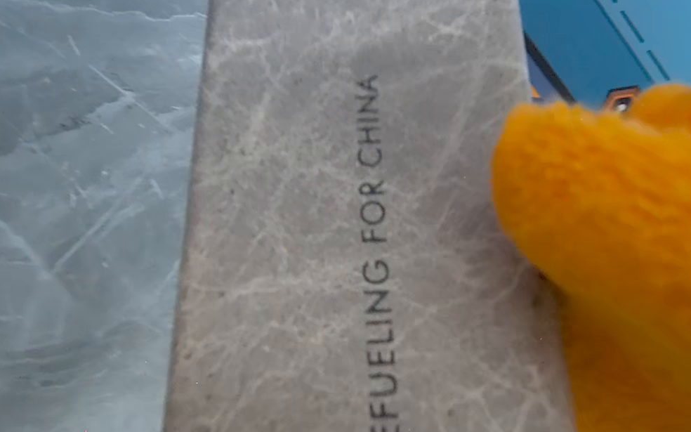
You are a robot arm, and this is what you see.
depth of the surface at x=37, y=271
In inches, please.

8.3 inches

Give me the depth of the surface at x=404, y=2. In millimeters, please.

108 millimeters

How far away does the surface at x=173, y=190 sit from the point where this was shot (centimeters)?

26.4 centimeters

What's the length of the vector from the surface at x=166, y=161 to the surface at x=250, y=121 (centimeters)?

18.9 centimeters

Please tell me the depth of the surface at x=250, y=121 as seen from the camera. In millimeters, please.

98 millimeters

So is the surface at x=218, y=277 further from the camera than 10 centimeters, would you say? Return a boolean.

False

